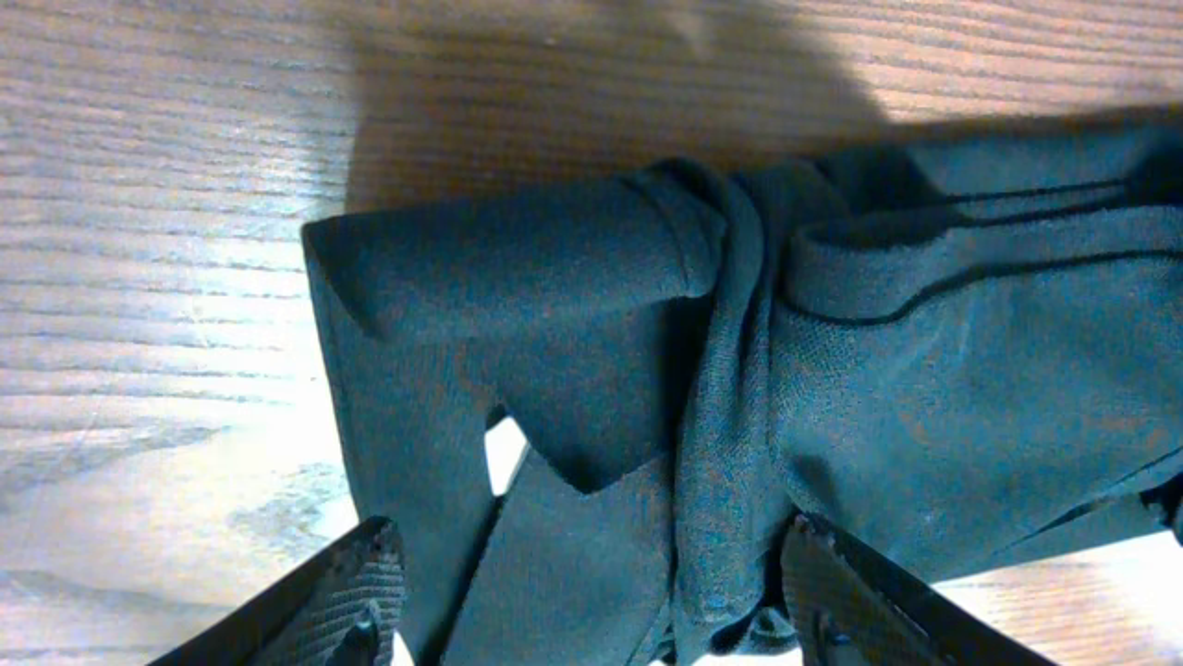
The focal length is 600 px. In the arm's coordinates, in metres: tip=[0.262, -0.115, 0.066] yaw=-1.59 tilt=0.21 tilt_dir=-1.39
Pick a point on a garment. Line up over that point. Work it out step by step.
Garment: at (853, 335)
Going straight down, the gripper lands at: (548, 393)
Offset right in the picture ≈ 0.067 m
Offset up in the picture ≈ 0.014 m
Picture right, in the arm's axes = (cos(yaw), sin(yaw)) = (cos(-1.59), sin(-1.59)) = (-0.019, -1.000)
Picture up, in the arm's axes = (-sin(yaw), cos(yaw)) = (1.000, -0.019)
Move = offset right × picture right + offset up × picture up = 0.067 × (-0.019, -1.000) + 0.014 × (1.000, -0.019) = (0.013, -0.067) m
Goal = tip + move = (0.262, -0.115) + (0.013, -0.067) = (0.275, -0.182) m
Distance to move = √(0.013² + (-0.067)²) = 0.068 m
Lined up before moving (within 0.02 m)? 0.068 ≥ 0.02, so no
